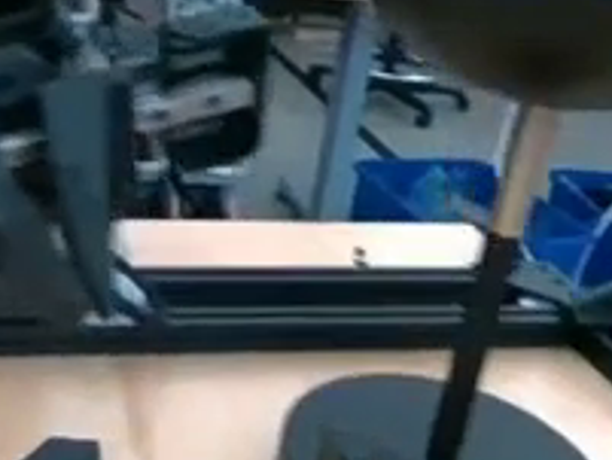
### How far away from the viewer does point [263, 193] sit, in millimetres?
Close to 2954 millimetres.

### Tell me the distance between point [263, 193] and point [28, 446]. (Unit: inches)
My estimate is 98.2 inches.

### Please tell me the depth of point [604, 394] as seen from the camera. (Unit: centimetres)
Roughly 61.7 centimetres from the viewpoint.

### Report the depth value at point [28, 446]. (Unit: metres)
Estimated at 0.469 metres.

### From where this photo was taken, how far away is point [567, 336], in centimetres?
Maybe 66.0 centimetres.

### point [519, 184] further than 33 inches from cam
No

